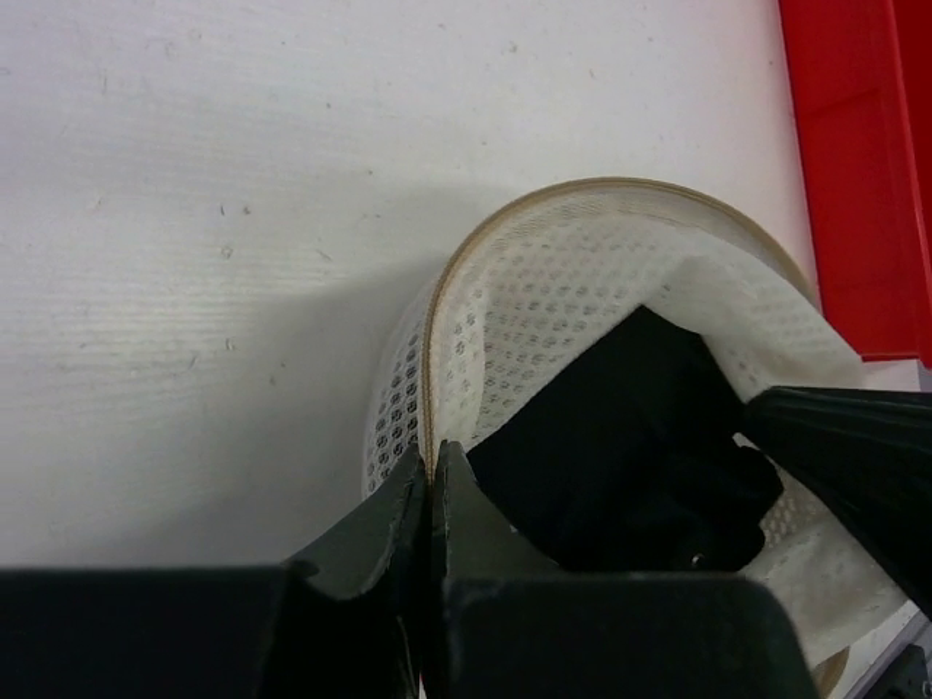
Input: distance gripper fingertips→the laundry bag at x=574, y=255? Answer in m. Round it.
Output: 0.07 meters
